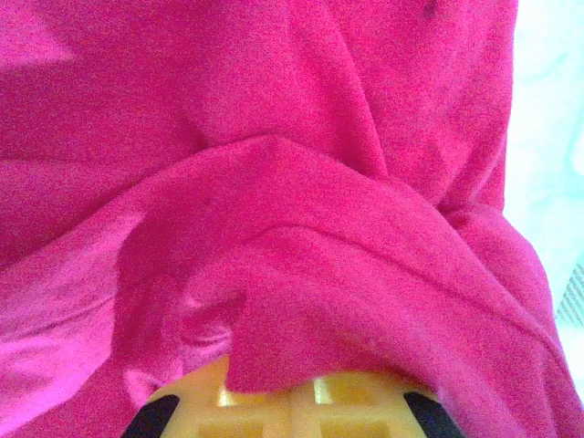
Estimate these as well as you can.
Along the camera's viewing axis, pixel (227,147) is 10.9 cm out.
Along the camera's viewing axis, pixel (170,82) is 10.4 cm out.
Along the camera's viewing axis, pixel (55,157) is 9.7 cm out.
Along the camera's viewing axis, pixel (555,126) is 29.8 cm out.
